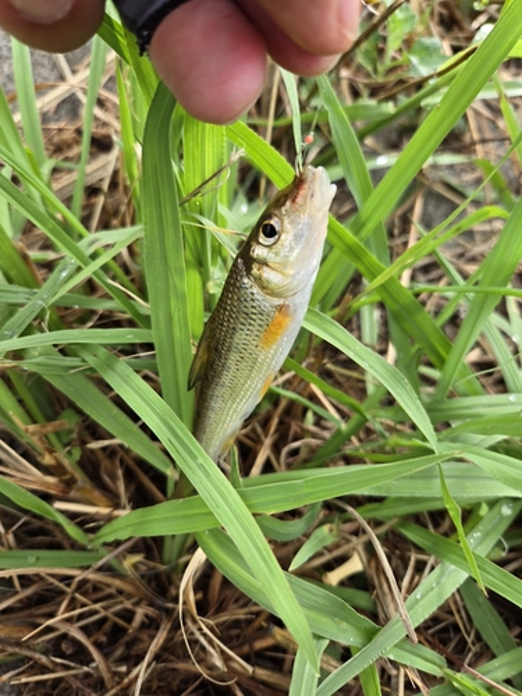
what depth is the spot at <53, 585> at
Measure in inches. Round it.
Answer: 9 inches
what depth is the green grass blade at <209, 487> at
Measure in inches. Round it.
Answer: 7 inches
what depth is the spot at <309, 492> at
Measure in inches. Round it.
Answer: 7 inches
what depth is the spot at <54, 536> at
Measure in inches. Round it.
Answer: 9 inches
